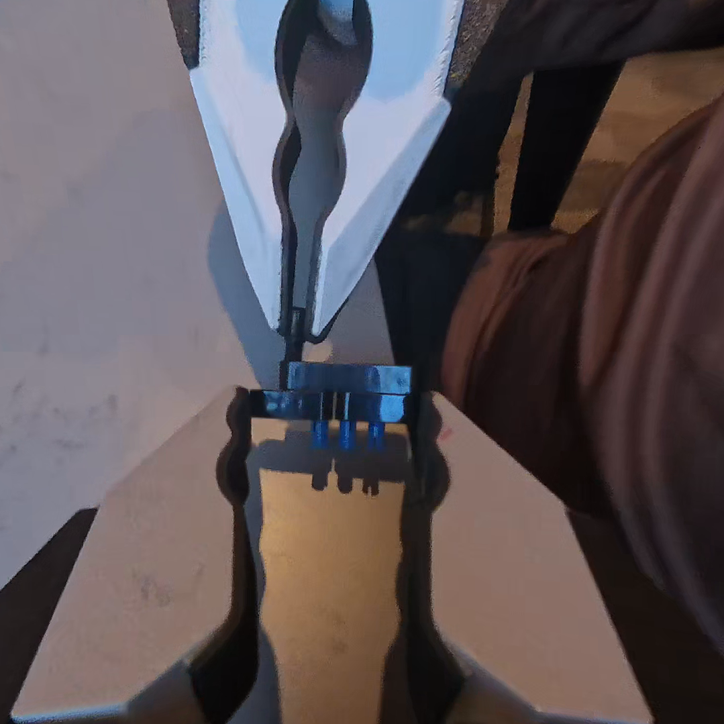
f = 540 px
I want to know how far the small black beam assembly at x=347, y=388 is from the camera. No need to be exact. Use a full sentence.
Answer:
The camera sees the small black beam assembly at x=347, y=388 at a depth of 15 centimeters.
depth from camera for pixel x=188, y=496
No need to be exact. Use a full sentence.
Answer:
The camera sees pixel x=188, y=496 at a depth of 9 centimeters.
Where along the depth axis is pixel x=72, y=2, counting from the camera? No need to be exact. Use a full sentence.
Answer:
The depth of pixel x=72, y=2 is 27 centimeters.
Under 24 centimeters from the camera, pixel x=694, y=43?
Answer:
no
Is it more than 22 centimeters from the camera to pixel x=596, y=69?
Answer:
yes
